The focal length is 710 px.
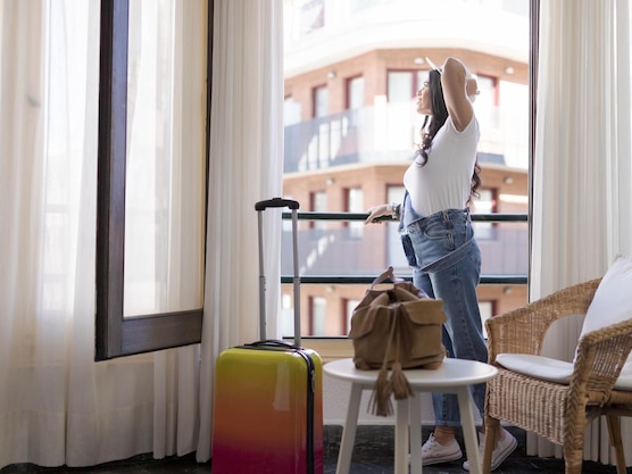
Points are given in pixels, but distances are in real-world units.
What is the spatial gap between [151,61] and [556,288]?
6.16ft

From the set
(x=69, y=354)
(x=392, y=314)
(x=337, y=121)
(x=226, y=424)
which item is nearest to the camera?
(x=392, y=314)

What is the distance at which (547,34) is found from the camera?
294 cm

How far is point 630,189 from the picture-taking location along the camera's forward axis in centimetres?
281

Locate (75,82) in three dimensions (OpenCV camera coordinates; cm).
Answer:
(-95, -61, 283)

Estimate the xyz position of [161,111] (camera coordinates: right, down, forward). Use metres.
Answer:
(-0.63, -0.51, 2.90)

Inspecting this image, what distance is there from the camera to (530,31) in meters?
3.10

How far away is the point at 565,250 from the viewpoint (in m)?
2.89

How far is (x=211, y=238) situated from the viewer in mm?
3004

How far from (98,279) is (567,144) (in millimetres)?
1911

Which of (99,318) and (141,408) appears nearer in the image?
(99,318)

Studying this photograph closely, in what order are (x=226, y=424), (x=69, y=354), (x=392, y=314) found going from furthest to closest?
1. (x=69, y=354)
2. (x=226, y=424)
3. (x=392, y=314)

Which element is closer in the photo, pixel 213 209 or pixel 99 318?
pixel 99 318

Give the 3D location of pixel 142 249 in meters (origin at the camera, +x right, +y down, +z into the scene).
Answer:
(-0.68, 0.05, 2.80)

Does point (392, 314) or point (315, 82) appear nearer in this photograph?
point (392, 314)

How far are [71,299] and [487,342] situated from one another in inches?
65.5

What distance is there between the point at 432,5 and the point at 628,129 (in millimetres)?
6686

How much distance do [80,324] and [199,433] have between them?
0.66 m

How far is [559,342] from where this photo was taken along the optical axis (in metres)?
2.87

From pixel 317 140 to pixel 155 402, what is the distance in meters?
10.9

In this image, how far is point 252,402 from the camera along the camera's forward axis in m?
2.27

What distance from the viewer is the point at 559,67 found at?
2911mm

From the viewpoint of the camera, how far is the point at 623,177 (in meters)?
2.81
